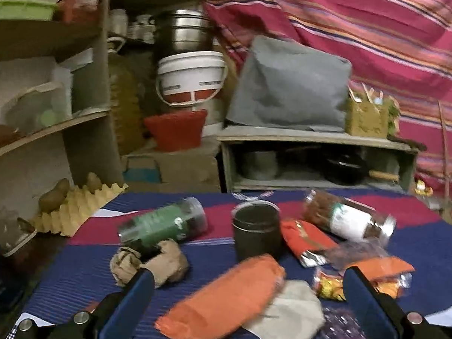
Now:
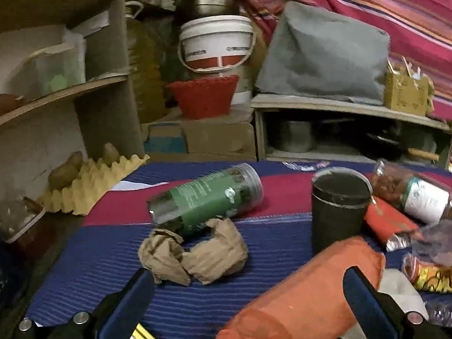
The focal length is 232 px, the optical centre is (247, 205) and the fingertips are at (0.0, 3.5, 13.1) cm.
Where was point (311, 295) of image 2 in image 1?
[224, 296]
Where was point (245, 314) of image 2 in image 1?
[177, 307]
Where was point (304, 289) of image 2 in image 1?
[220, 291]
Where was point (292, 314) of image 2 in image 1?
[208, 308]
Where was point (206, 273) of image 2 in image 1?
[155, 279]
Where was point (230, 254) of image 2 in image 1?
[171, 265]
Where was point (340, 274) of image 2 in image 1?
[248, 282]
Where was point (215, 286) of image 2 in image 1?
[162, 289]
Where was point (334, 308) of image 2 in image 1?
[239, 306]
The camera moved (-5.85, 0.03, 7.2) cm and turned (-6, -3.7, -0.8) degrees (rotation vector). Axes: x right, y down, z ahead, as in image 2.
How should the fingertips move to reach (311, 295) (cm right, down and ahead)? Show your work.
Match in image 1: (224, 296)
Lens distortion: too large to triangulate
Depth: about 15.8 cm
Right of the camera: about 4.8 cm
Down from the camera: about 6.7 cm
From the fingertips = (right, down, depth) - fingertips = (4.8, 6.7, 15.8) - (0.0, 3.5, 13.1) = (4.8, 3.2, 2.7) cm
Between the fingers? no
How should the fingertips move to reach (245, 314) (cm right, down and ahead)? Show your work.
Match in image 1: (177, 307)
Lens distortion: too large to triangulate
Depth: about 16.1 cm
Right of the camera: about -0.1 cm
Down from the camera: about 8.2 cm
From the fingertips = (right, down, depth) - fingertips = (-0.1, 8.2, 16.1) - (0.0, 3.5, 13.1) = (-0.1, 4.7, 3.0) cm
Between the fingers? no
